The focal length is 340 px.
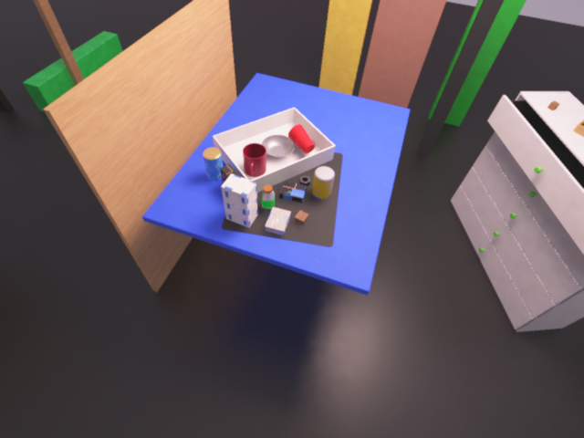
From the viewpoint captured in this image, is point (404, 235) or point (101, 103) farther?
point (404, 235)

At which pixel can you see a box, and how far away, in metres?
(293, 192), 1.284 metres

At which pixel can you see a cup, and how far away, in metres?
(301, 139), 1.389 metres

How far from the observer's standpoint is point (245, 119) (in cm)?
158.2

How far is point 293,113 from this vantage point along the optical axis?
61.01 inches

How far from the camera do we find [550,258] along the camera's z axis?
1.517 meters

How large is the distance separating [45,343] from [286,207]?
1.340 m

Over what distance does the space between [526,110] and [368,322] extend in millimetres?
1343

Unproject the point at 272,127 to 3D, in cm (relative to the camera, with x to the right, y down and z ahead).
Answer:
(-8.8, -41.3, 153.5)

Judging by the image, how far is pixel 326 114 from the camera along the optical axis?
1640 mm

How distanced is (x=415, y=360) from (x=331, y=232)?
2.913 feet

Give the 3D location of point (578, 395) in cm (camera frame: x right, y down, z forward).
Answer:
(133.1, 81.9, 158.2)

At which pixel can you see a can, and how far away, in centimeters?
[213,163], 125.7 centimeters

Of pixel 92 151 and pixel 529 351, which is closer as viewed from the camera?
pixel 92 151

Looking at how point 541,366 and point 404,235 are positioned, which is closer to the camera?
point 541,366

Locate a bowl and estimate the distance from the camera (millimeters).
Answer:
[278,146], 1470 millimeters

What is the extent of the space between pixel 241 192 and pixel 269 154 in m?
0.363

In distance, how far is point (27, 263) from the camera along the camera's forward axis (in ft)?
6.058

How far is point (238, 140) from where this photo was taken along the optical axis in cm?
147.3

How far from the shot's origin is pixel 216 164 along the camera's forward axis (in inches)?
49.89

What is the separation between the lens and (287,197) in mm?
1282
